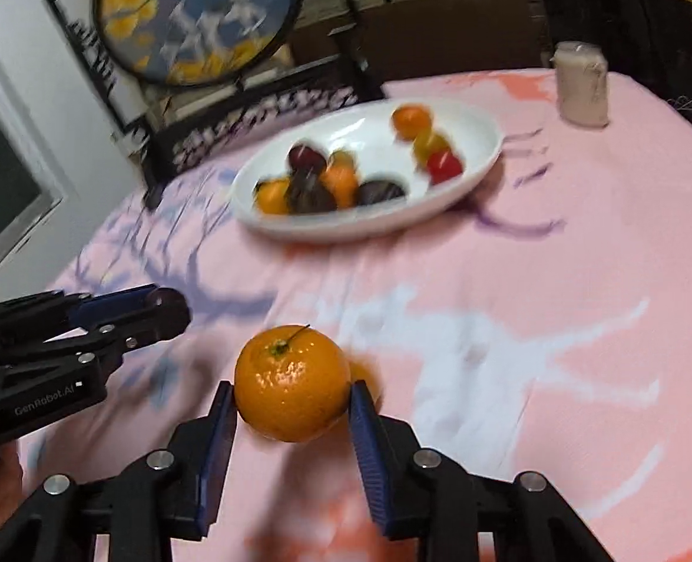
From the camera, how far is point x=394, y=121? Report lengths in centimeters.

35.4 cm.

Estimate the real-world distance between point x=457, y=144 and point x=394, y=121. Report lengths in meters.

0.073 m.

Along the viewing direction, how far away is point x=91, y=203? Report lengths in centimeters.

111.8 cm.

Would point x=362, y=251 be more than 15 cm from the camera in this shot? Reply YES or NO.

YES.

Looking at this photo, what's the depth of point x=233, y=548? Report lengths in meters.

0.127 m.

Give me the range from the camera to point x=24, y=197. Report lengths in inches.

36.7 in.

